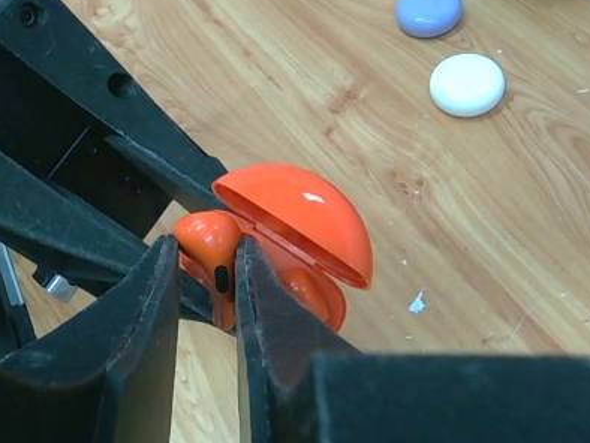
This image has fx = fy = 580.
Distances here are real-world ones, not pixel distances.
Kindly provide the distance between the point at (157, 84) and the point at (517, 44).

That's roughly 28.9 cm.

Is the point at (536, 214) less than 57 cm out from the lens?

Yes.

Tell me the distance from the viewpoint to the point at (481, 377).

The depth is 3.6 cm.

